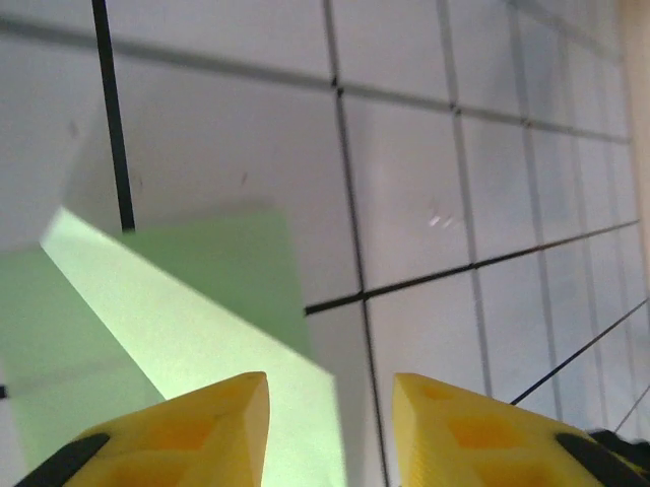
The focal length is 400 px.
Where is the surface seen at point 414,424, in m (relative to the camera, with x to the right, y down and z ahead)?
(0.017, 0.033, 0.074)

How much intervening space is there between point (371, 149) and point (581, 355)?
299mm

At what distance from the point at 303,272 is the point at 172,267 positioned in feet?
0.18

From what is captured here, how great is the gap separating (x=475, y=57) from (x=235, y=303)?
23.9cm

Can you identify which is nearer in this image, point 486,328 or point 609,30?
point 486,328

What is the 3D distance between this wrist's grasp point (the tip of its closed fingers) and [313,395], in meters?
0.08

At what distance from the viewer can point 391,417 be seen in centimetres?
19.9

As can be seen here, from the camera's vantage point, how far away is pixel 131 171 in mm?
130

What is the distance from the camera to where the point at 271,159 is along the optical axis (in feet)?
0.54

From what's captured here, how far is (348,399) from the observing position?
0.18 meters

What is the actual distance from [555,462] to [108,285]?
12.2 centimetres

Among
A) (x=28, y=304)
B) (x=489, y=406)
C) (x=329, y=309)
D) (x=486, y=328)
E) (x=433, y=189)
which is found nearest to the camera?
(x=489, y=406)

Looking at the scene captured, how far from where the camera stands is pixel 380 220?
0.20 meters

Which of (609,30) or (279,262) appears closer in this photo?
(279,262)

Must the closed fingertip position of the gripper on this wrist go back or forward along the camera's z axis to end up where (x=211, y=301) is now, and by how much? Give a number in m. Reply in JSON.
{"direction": "forward", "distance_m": 0.051}

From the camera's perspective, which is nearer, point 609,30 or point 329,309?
point 329,309

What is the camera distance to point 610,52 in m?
0.47

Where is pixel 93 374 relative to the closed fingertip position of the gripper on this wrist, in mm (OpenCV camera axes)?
(-70, 5, 26)

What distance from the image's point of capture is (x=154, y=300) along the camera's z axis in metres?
0.13

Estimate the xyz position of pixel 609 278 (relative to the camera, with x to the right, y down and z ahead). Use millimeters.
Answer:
(302, 34, 419)

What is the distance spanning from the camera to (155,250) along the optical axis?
133mm

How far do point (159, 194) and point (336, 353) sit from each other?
10.0 cm

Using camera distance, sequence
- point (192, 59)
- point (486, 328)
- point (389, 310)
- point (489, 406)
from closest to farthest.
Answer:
point (489, 406) → point (192, 59) → point (389, 310) → point (486, 328)

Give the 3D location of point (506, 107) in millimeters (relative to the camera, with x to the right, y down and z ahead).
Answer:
(136, -103, 297)

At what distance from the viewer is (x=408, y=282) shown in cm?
21.4

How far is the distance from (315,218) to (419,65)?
0.406 ft

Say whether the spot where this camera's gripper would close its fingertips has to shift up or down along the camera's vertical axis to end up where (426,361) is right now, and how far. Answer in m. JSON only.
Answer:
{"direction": "down", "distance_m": 0.029}
